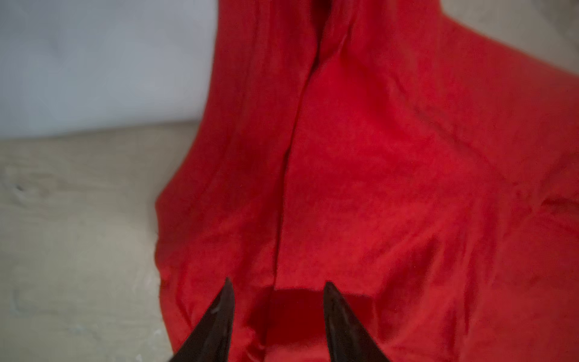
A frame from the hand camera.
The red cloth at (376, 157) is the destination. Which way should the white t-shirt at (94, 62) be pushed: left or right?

right

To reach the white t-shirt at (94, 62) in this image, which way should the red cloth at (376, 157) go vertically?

up

